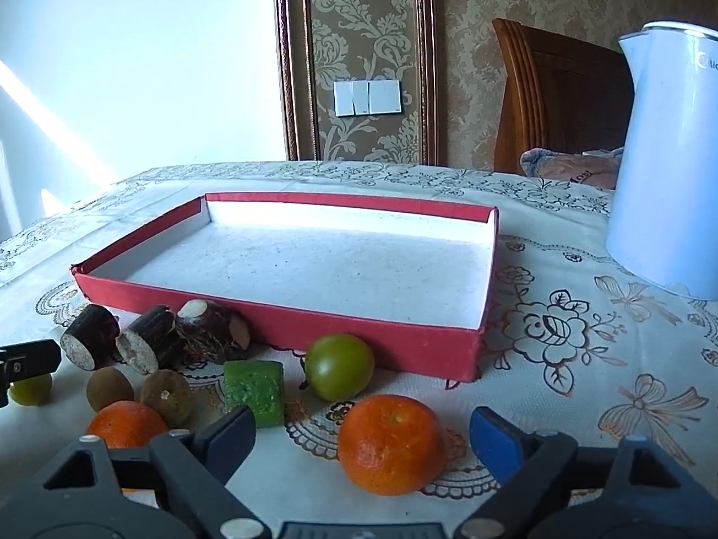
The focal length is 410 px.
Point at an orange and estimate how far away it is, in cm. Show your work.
Location: (391, 443)
Edges: (337, 445), (444, 445)
Span in the image = 444 − 337 = 107 px
Actual span ≈ 4.2 cm
Depth = focal length × actual span / span in the image = 410 × 4.2 / 107 = 16.1 cm
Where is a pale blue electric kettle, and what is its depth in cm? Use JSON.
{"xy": [684, 217], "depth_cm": 25.5}
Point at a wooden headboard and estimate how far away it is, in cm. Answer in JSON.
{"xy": [568, 95], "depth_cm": 105.1}
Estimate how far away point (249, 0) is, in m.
0.755
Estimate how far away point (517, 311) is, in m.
0.268
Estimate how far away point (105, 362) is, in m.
0.239
